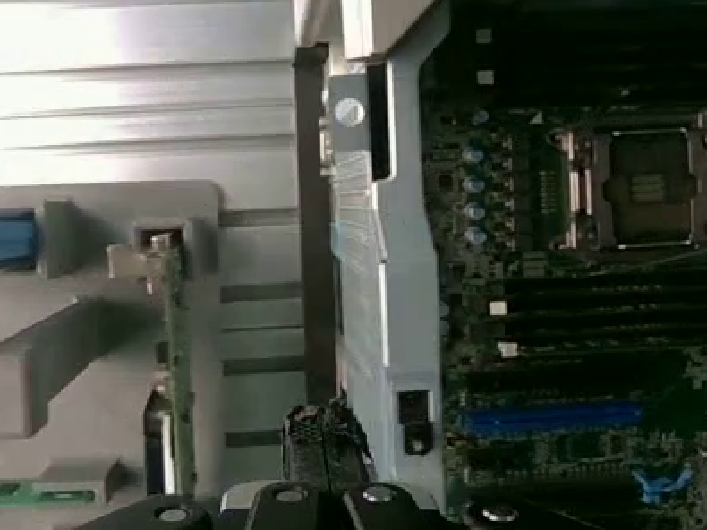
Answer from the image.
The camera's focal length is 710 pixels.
**Question:** What distance separates the spot at pixel (x=410, y=183) from the spot at pixel (x=559, y=421)? Answer in m.
**Answer:** Approximately 0.208 meters.

**Question:** Distance of the spot at pixel (x=559, y=421) from the lens? Answer in m.
**Answer:** Maybe 0.381 meters.

**Question:** Please tell me the depth of the spot at pixel (x=317, y=391) as seen from the camera. Answer in m.
**Answer:** Roughly 0.372 meters from the viewpoint.

**Question:** What depth does the camera see the spot at pixel (x=371, y=162) at? Answer in m.
**Answer:** Depth: 0.226 meters.

